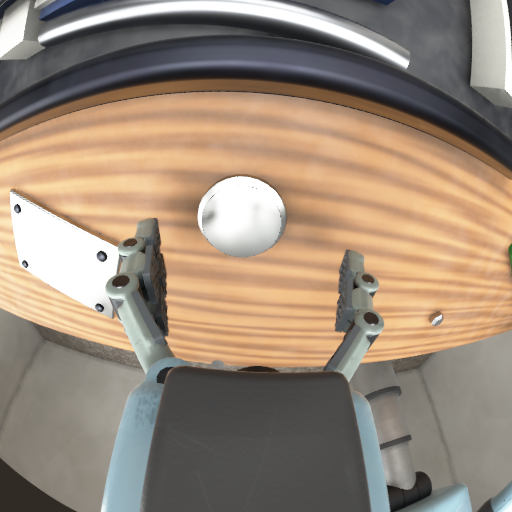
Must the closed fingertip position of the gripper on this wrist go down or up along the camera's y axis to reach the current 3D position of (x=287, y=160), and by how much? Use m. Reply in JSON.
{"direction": "up", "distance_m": 0.066}

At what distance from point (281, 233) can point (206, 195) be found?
0.209 ft

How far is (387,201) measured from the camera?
0.544 feet

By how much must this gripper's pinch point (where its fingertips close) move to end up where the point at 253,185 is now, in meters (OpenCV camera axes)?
(0.000, -0.048, 0.010)

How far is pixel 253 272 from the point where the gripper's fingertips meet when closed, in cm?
6.4

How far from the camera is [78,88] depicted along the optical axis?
0.066m

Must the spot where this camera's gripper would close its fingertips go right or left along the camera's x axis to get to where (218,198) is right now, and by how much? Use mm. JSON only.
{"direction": "left", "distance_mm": 24}

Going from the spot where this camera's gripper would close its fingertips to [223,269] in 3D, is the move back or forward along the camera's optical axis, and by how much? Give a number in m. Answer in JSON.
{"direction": "forward", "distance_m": 0.060}

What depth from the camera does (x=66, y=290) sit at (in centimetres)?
22.0

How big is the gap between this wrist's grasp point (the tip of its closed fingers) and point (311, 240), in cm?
6.5

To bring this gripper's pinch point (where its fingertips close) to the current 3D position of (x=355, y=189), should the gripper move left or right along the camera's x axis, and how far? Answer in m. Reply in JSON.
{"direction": "right", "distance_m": 0.078}

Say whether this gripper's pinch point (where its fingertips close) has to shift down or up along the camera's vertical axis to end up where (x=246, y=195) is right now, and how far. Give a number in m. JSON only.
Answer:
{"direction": "up", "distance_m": 0.040}

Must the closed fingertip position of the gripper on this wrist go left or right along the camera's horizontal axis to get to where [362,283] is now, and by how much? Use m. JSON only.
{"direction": "right", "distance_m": 0.058}

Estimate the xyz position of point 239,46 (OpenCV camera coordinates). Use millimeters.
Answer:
(-6, -81, 63)

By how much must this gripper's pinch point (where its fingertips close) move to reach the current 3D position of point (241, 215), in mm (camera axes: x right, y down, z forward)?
(-8, -28, 16)

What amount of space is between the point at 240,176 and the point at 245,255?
62 millimetres

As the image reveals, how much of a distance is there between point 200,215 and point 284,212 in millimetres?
63

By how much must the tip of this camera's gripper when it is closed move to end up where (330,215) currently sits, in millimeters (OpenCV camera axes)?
(61, -31, 29)

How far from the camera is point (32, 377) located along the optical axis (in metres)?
1.391

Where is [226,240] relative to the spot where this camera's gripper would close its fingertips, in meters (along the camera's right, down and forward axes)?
(-0.020, -0.011, 0.028)
